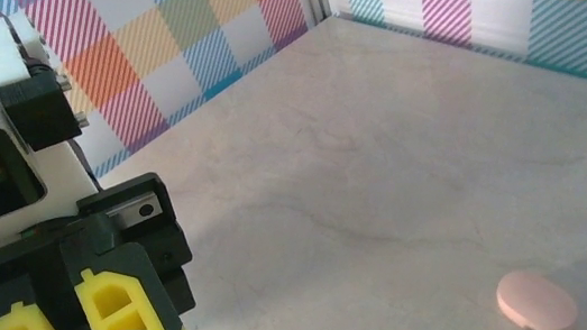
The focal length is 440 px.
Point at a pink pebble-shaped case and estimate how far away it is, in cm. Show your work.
Position in the image: (537, 305)
Edges: (522, 328), (550, 281)
Apparent size = sqrt((550 - 522)^2 + (328 - 281)^2) = 55 px
Real size ≈ 4.5 cm
Depth = focal length * real size / apparent size = 440 * 4.5 / 55 = 36.0 cm
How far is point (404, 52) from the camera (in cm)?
68.3
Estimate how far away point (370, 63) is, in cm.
69.4
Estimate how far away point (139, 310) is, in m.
0.142
